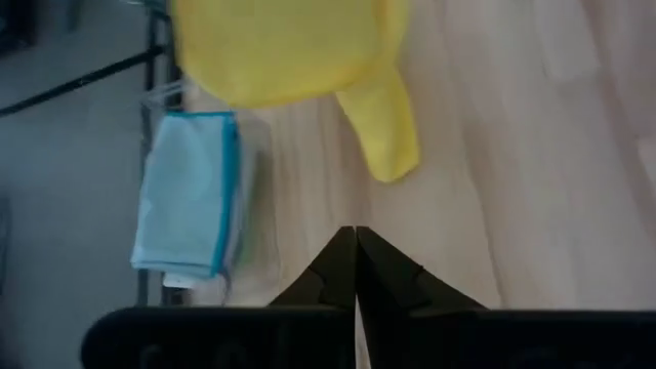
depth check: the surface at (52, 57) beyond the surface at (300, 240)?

yes

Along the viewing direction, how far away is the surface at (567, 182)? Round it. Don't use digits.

thirty-one centimetres

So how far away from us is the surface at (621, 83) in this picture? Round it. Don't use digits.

thirty-one centimetres

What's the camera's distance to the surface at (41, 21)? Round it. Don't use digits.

two hundred forty-nine centimetres

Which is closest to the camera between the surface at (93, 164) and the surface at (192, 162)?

the surface at (192, 162)

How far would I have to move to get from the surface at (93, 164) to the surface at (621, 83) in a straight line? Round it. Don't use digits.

two hundred thirty-eight centimetres

